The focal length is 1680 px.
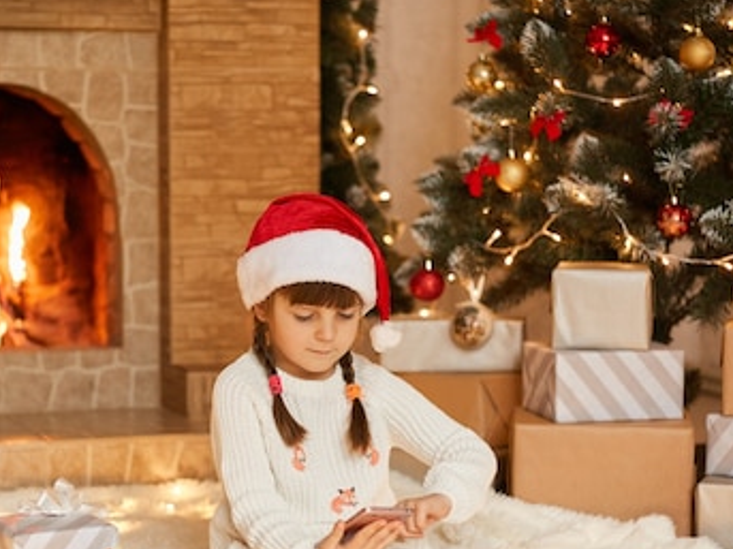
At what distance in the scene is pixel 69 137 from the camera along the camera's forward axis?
5.44m

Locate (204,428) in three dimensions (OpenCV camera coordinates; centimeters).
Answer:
(-46, 44, 479)

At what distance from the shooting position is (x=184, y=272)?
204 inches

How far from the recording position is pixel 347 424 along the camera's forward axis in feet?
10.4

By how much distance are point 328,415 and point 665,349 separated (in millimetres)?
1315

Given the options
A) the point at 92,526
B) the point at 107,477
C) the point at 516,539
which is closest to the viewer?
the point at 92,526

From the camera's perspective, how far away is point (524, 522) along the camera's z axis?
12.8 ft

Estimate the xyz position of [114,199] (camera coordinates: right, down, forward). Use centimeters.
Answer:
(-80, -24, 530)

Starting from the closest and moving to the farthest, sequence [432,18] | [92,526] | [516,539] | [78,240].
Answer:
1. [92,526]
2. [516,539]
3. [78,240]
4. [432,18]

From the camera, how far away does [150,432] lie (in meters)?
4.66

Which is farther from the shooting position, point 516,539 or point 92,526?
point 516,539

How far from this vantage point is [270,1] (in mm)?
5256

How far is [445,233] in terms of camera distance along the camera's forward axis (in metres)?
4.81

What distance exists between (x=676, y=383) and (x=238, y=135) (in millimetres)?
1714

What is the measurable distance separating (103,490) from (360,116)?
5.66 feet

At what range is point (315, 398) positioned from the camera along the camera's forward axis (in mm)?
3180

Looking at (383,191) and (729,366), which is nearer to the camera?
(729,366)

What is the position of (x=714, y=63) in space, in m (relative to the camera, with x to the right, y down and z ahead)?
(0.92, -0.56, 4.55)

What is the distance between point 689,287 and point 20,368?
203cm

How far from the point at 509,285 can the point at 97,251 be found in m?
1.41

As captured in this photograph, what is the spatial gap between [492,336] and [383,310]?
1244 mm

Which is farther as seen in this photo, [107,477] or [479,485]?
[107,477]

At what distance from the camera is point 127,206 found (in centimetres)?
529
